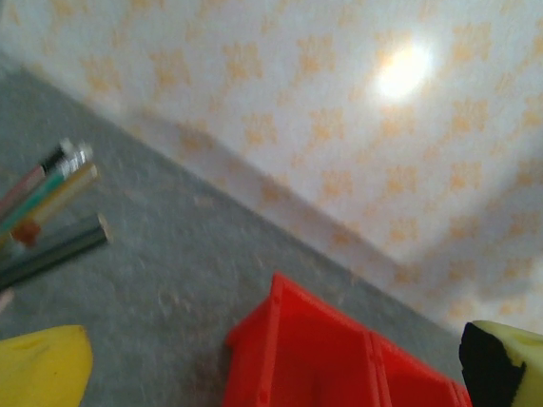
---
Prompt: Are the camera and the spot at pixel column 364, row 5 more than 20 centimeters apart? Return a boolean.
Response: true

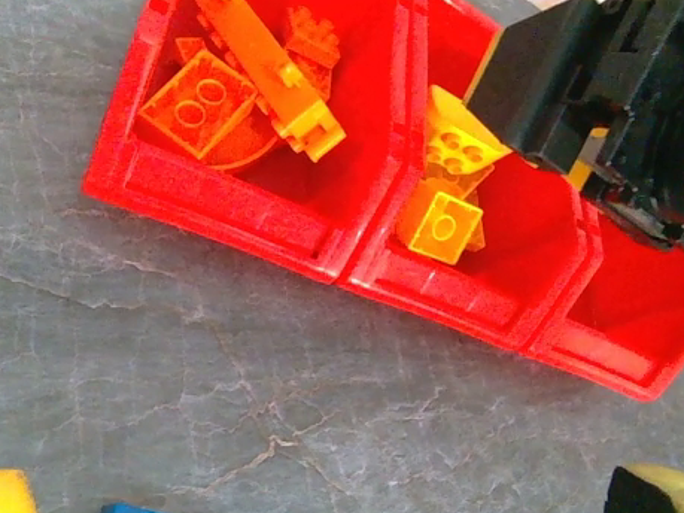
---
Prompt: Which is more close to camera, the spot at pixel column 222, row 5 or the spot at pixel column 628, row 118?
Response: Looking at the spot at pixel column 222, row 5 and the spot at pixel column 628, row 118, the camera sits closer to the spot at pixel column 628, row 118.

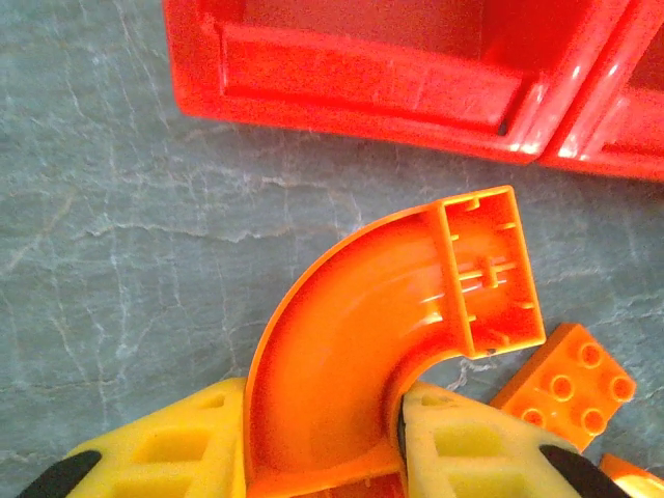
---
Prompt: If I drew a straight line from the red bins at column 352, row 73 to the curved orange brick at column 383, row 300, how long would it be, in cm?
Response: The distance from the red bins at column 352, row 73 to the curved orange brick at column 383, row 300 is 7.4 centimeters.

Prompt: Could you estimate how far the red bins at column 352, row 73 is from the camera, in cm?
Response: From the viewpoint of this photo, the red bins at column 352, row 73 are 12.0 centimeters away.

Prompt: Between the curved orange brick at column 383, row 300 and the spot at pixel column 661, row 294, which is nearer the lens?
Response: Looking at the spot at pixel column 661, row 294 and the curved orange brick at column 383, row 300, the camera sits closer to the curved orange brick at column 383, row 300.

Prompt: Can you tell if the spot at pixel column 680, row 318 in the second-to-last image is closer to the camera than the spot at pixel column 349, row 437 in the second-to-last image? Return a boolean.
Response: false

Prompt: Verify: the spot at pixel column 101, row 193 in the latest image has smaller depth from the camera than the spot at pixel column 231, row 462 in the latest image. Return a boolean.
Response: false

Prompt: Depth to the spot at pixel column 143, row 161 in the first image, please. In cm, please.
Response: The depth of the spot at pixel column 143, row 161 in the first image is 48.0 centimeters.

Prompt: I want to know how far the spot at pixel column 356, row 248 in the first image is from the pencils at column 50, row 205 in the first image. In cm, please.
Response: The vector from the spot at pixel column 356, row 248 in the first image to the pencils at column 50, row 205 in the first image has a length of 51.7 centimeters.

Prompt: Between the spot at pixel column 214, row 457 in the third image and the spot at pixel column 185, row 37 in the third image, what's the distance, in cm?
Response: The actual distance between the spot at pixel column 214, row 457 in the third image and the spot at pixel column 185, row 37 in the third image is close to 10.5 centimeters.

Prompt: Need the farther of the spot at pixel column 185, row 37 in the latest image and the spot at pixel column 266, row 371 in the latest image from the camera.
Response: Comparing the spot at pixel column 266, row 371 in the latest image and the spot at pixel column 185, row 37 in the latest image, the more distant object is the spot at pixel column 185, row 37 in the latest image.

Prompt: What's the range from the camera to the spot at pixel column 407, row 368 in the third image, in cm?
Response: The camera sees the spot at pixel column 407, row 368 in the third image at a depth of 7.9 centimeters.

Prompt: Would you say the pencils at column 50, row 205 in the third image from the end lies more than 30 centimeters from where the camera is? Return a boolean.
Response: false

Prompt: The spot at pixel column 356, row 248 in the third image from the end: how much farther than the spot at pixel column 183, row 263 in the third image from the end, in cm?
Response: With the spot at pixel column 183, row 263 in the third image from the end set to zero depth, the spot at pixel column 356, row 248 in the third image from the end sits at 22.8 centimeters.

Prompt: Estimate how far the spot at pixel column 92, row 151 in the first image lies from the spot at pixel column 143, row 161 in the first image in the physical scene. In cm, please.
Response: The distance separating the spot at pixel column 143, row 161 in the first image and the spot at pixel column 92, row 151 in the first image is roughly 6.4 centimeters.

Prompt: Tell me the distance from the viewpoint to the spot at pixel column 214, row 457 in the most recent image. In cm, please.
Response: The camera's distance to the spot at pixel column 214, row 457 in the most recent image comes out to 6.1 centimeters.

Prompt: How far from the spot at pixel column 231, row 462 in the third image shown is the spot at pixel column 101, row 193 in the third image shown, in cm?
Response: The Euclidean distance from the spot at pixel column 101, row 193 in the third image shown to the spot at pixel column 231, row 462 in the third image shown measures 12.3 centimeters.

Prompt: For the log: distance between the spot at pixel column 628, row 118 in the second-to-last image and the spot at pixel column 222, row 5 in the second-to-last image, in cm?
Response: Measured point to point, the spot at pixel column 628, row 118 in the second-to-last image and the spot at pixel column 222, row 5 in the second-to-last image are 18.8 centimeters apart.

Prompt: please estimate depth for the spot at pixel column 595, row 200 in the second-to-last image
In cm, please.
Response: The z-distance from the camera to the spot at pixel column 595, row 200 in the second-to-last image is 22.5 centimeters.

